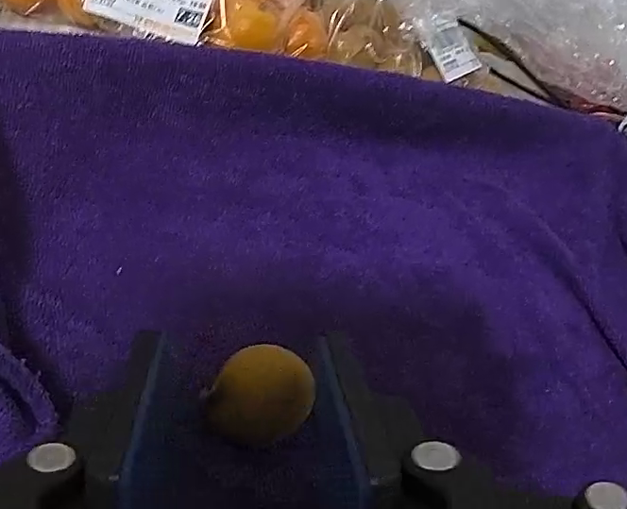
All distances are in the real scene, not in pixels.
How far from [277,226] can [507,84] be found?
18.5 cm

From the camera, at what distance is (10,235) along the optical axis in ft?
0.482

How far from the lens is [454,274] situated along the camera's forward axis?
214 millimetres

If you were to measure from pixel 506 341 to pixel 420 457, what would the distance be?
0.424 feet

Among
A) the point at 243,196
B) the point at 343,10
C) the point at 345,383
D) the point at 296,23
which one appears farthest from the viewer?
the point at 343,10

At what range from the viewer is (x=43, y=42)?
0.166m

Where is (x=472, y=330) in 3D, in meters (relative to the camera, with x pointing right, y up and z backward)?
(0.056, -0.027, -0.198)

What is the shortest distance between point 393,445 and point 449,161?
0.192m

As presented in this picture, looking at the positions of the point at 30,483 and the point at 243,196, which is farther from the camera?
the point at 243,196

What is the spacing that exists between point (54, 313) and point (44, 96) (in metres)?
0.074

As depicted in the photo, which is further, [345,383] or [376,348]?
[376,348]

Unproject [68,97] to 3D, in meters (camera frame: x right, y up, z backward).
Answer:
(-0.080, 0.051, -0.173)

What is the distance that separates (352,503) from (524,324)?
0.490 ft

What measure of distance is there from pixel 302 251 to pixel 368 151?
0.068m

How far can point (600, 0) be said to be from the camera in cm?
38.7

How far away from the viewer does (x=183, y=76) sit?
192mm

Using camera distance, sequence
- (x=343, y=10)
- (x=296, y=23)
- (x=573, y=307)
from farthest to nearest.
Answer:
1. (x=343, y=10)
2. (x=296, y=23)
3. (x=573, y=307)

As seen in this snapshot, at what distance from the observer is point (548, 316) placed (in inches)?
8.59

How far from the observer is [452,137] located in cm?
25.7

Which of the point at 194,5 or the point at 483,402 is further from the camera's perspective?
the point at 194,5

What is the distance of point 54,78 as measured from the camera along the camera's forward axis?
169 millimetres

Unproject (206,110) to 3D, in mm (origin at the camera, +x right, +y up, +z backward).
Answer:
(-38, 51, -201)

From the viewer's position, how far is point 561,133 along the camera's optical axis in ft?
0.923
